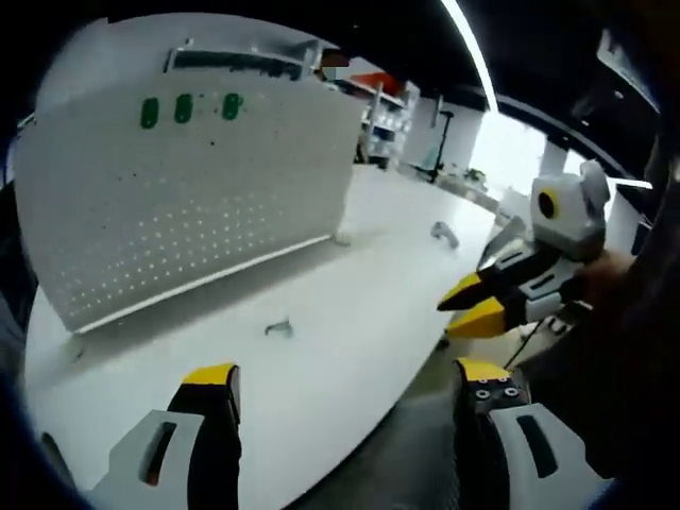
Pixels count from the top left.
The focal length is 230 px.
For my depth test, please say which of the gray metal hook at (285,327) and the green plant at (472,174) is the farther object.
The green plant
